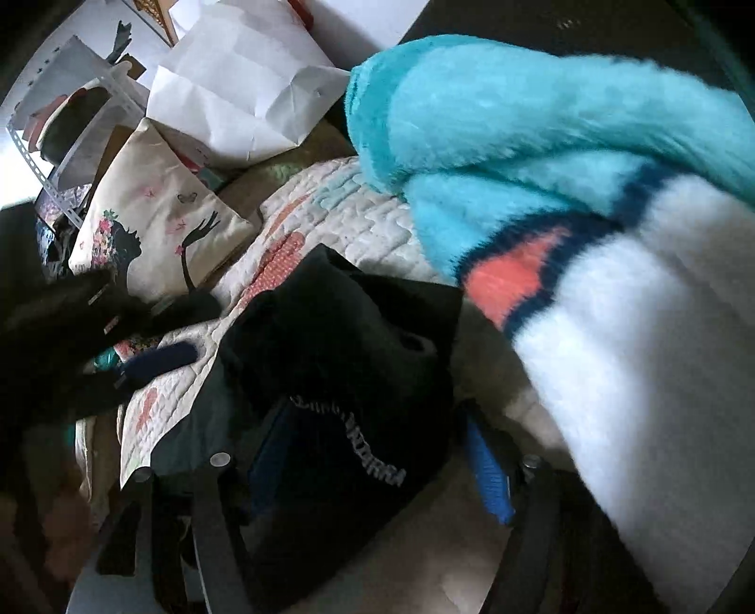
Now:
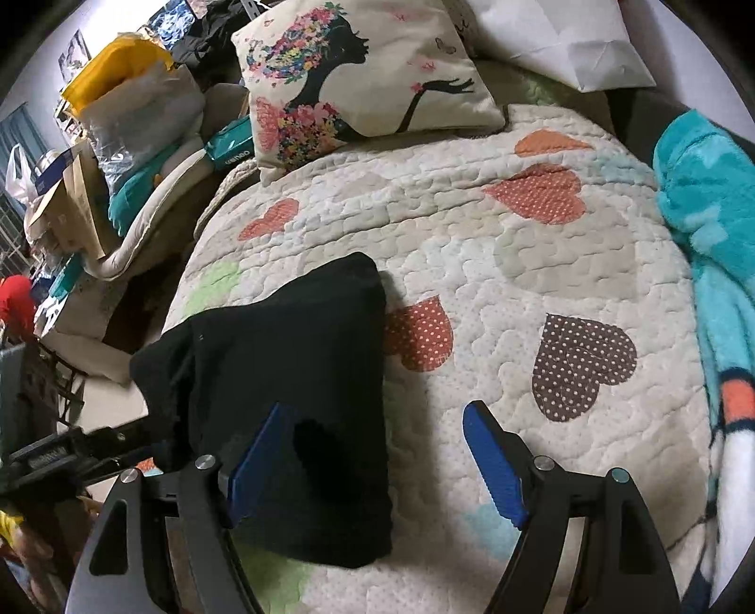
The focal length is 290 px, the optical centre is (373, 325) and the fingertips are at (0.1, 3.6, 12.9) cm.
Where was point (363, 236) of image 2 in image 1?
[191, 390]
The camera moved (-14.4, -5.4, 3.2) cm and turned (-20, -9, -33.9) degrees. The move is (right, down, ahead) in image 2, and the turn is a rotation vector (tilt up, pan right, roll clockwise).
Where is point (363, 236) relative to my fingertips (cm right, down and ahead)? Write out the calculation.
In image 1: (191, 390)
Lens distortion: too large to triangulate
Estimated depth ≈ 27.4 cm
Right of the camera ≈ -1.0 cm
Down from the camera ≈ -8.6 cm
From the fingertips = (right, down, depth) − fingertips = (-1.0, -8.6, 27.4) − (0.1, 3.6, 12.9) = (-1.1, -12.2, 14.5) cm
Is that point where the fingertips would close? no
